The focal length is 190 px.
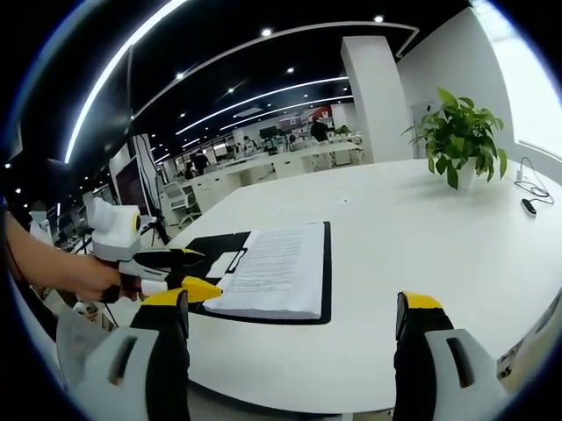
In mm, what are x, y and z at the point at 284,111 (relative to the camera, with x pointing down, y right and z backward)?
(-3578, -158, -5757)

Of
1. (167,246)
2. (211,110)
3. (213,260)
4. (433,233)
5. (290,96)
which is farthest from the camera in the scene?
(290,96)

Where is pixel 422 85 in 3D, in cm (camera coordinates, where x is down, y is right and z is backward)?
(-229.7, 238.7, -201.3)

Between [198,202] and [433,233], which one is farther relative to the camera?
[198,202]

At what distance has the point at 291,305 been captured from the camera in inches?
10.30

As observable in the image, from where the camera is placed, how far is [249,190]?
1.133 m

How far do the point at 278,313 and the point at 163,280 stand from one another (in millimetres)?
174

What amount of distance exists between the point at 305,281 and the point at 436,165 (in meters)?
0.608

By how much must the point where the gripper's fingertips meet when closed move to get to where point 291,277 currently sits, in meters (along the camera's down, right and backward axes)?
(0.055, 0.002, -0.202)

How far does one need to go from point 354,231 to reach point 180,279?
0.387m

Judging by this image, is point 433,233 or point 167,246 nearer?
point 433,233

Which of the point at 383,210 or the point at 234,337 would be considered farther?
the point at 383,210

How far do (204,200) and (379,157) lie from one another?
287.1 cm

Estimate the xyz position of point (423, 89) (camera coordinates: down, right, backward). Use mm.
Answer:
(-2228, 2396, -2036)

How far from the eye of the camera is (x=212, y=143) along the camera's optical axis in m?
5.439

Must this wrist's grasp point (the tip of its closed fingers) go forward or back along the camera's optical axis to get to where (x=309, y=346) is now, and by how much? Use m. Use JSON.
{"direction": "forward", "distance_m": 0.075}

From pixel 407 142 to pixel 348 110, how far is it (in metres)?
4.306

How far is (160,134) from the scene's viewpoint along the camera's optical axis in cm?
421.8

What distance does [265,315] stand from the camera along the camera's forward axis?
26.3 cm

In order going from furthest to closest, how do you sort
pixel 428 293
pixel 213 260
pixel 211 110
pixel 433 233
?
pixel 211 110
pixel 213 260
pixel 433 233
pixel 428 293

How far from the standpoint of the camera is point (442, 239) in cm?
30.1

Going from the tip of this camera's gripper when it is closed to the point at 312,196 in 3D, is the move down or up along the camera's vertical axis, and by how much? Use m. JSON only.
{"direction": "up", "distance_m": 0.133}

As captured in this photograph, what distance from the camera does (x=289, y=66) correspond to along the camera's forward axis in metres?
3.378

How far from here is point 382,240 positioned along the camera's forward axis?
0.370 meters

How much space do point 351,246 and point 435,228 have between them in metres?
0.223

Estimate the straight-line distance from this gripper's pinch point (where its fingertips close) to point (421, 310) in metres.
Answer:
0.087

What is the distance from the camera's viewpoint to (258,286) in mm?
323
